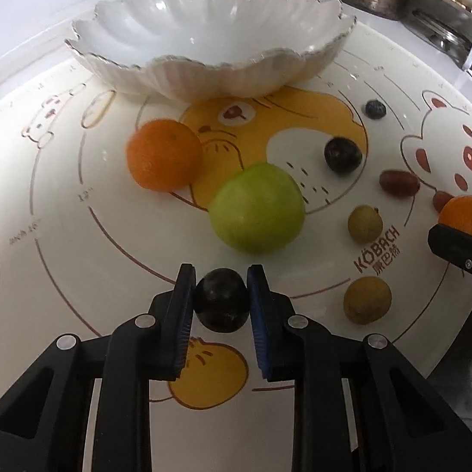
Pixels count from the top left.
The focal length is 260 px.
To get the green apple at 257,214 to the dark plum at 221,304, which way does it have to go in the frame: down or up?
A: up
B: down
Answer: B
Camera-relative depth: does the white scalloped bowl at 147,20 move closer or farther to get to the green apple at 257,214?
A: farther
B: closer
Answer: B
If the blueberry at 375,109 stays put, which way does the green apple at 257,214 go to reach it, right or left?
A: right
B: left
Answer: A
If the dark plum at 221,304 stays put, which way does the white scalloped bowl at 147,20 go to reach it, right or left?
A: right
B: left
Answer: A
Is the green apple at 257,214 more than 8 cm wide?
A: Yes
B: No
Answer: B
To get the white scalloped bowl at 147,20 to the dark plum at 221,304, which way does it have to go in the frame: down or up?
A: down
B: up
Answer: A
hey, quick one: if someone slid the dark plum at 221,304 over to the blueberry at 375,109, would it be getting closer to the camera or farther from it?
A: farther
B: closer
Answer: A
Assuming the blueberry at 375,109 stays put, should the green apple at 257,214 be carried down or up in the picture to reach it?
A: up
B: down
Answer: A
